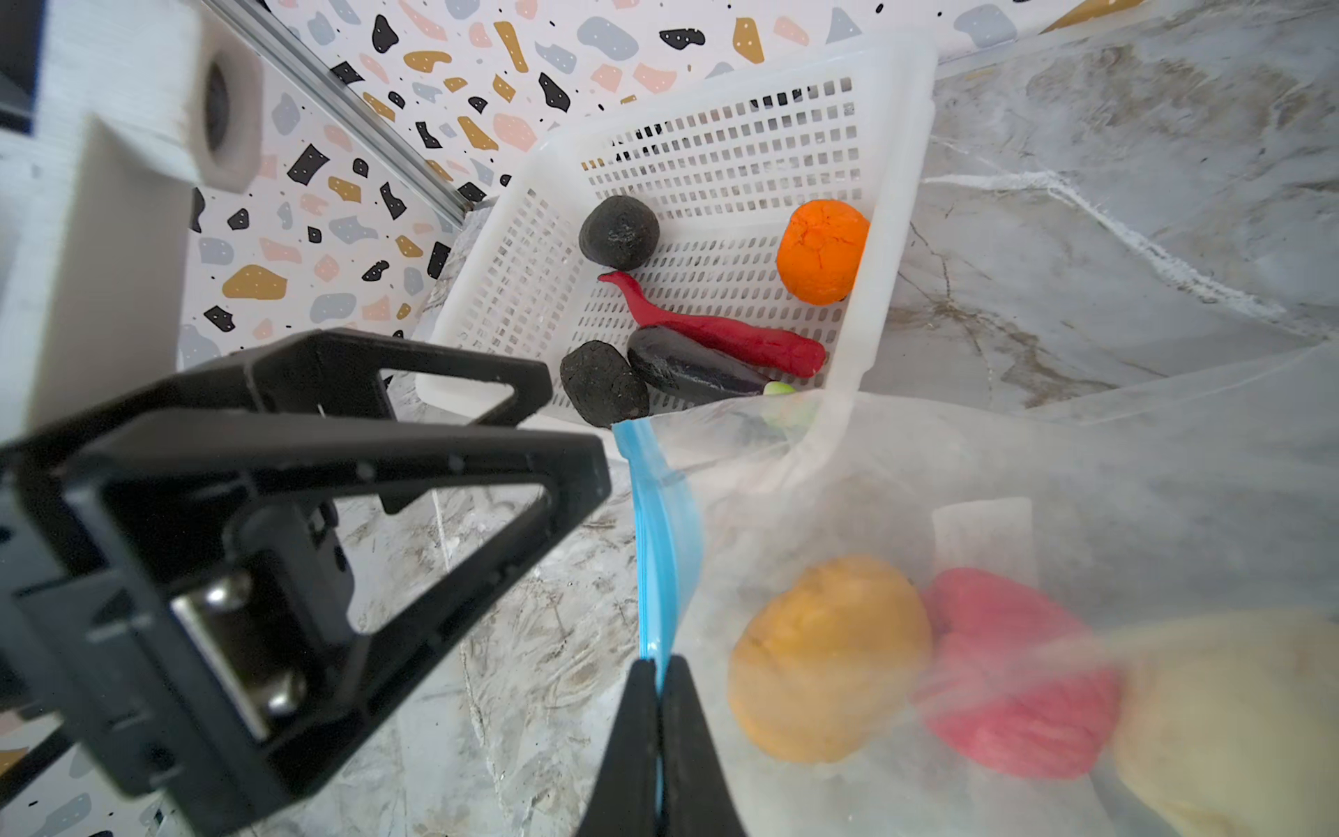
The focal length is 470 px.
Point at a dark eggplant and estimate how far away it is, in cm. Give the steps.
Pixel: (694, 373)
Endpoints: (682, 398), (705, 347)
Size in pixels = sqrt((705 - 682)^2 + (398 - 347)^2) = 56 px
Physical size ≈ 3.8 cm
Distance = focal length * physical size / size in pixels = 470 * 3.8 / 56 = 31.9 cm
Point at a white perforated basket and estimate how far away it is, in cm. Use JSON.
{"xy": [783, 134], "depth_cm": 33.2}
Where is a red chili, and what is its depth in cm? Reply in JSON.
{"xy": [764, 347], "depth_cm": 32.8}
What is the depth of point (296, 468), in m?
0.076
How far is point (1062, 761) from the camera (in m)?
0.161
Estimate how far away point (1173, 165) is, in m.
0.263
